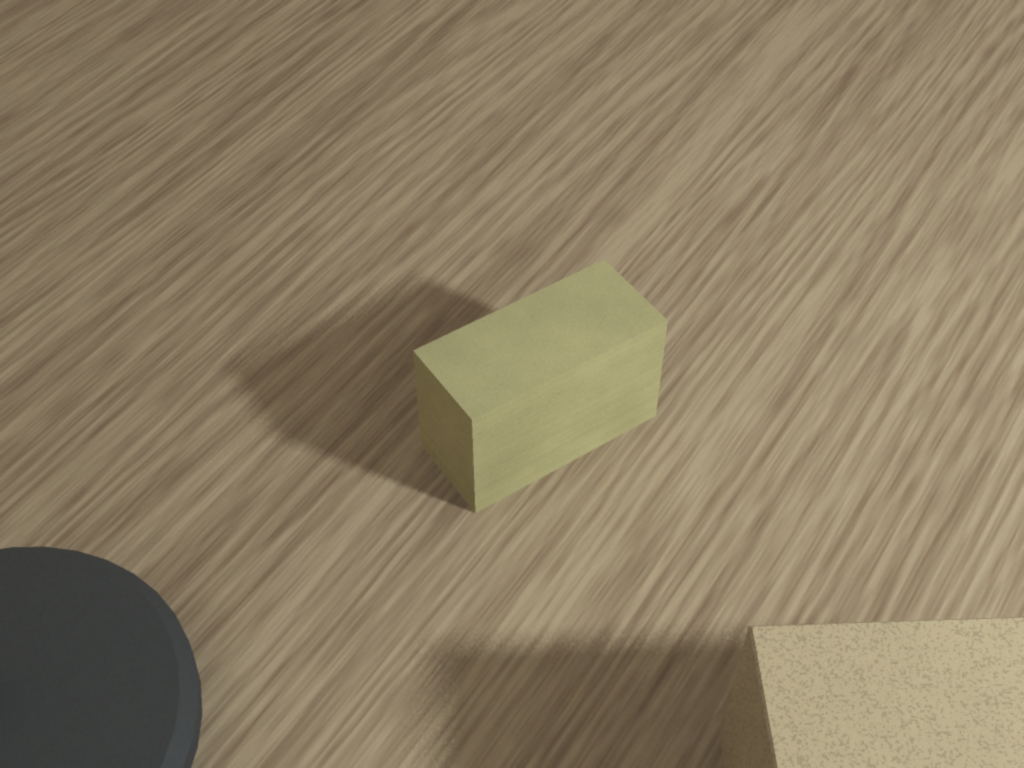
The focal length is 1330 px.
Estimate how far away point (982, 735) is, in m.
0.361
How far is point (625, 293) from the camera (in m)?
0.500
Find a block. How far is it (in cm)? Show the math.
Location: (539, 383)
Edges: (421, 444), (661, 315)
Size in pixels = √((661 − 421)² + (444 − 315)²) = 272 px
True size ≈ 10.5 cm
Distance from the camera = focal length × true size ÷ size in pixels = 1330 × 10.5 ÷ 272 = 51.3 cm
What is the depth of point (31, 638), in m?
0.444
